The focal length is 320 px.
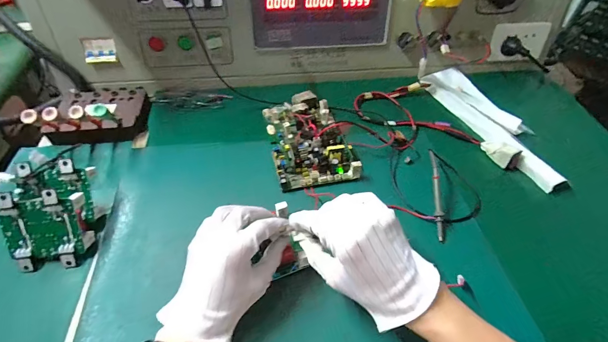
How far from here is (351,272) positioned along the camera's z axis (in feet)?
0.97

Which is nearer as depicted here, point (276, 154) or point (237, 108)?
point (276, 154)

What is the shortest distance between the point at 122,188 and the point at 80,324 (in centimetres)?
19.5

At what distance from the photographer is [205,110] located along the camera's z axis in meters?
0.60

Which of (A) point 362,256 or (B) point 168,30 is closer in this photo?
(A) point 362,256

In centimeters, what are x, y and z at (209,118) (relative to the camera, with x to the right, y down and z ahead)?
(-17.3, -9.7, 59.0)

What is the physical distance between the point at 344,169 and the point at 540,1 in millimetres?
640

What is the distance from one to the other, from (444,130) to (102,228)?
56.4 cm

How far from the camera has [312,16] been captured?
2.007 feet

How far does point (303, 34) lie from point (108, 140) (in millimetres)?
401

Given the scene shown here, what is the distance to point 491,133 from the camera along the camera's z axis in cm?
56.8

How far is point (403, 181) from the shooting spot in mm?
503

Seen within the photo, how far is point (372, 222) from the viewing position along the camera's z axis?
1.003 ft

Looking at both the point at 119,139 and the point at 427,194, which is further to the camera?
the point at 119,139

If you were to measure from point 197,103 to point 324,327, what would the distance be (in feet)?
1.46

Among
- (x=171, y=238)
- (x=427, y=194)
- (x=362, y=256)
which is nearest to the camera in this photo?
(x=362, y=256)

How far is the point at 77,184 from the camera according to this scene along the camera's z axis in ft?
1.36

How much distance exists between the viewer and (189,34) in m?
0.58

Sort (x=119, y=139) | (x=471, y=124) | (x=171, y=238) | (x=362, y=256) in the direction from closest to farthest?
(x=362, y=256) → (x=171, y=238) → (x=119, y=139) → (x=471, y=124)

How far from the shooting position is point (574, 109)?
0.62 meters

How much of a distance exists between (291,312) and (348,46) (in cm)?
51.2

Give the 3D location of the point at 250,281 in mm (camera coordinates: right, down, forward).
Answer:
(-53, 110, 323)

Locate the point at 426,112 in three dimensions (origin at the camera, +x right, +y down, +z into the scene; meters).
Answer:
(0.248, -0.119, 0.653)
